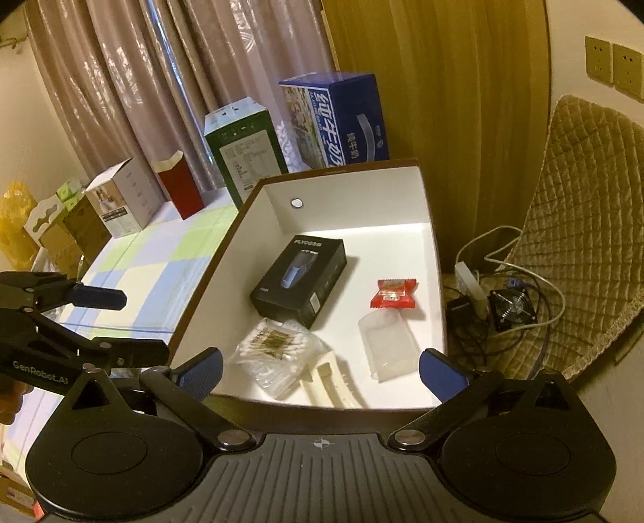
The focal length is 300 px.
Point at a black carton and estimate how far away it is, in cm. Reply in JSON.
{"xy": [296, 285], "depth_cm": 37.5}
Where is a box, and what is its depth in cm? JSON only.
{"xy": [240, 135], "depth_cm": 49.0}
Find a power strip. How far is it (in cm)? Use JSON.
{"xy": [468, 285], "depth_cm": 65.1}
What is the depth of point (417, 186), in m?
0.412
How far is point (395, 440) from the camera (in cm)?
5.7
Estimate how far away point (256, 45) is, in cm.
104.5
